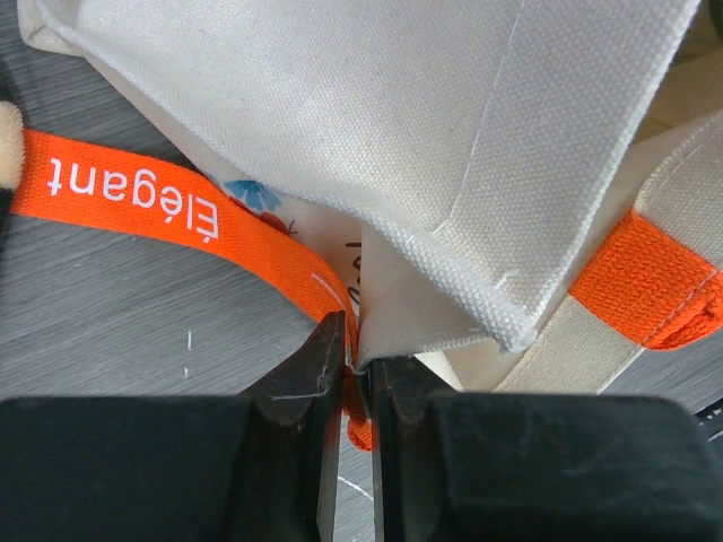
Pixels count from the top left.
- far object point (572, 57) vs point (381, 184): point (381, 184)
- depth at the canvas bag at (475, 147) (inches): 3
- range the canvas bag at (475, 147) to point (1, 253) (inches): 9
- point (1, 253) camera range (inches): 8
